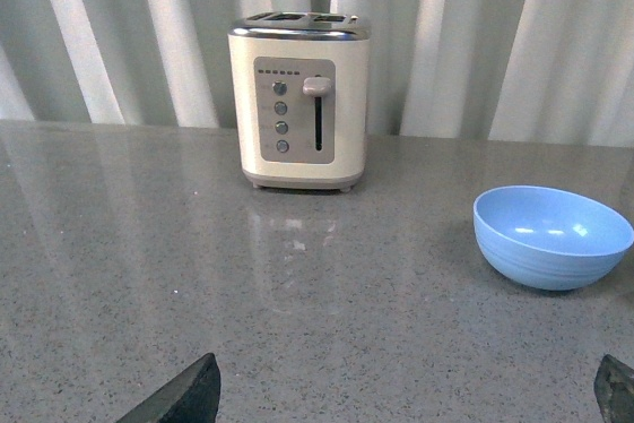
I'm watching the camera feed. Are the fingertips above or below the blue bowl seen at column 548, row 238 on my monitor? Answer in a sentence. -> In the picture, the fingertips are below the blue bowl seen at column 548, row 238.
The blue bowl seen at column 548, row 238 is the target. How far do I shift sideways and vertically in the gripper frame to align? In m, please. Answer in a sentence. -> To line the gripper up with the blue bowl seen at column 548, row 238 in its own frame, it should move 0.176 meters to the right and 0.120 meters down.
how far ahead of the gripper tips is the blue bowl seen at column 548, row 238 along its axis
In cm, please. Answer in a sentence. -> The gripper's remaining advance to be level with the blue bowl seen at column 548, row 238 is 32.4 centimeters.
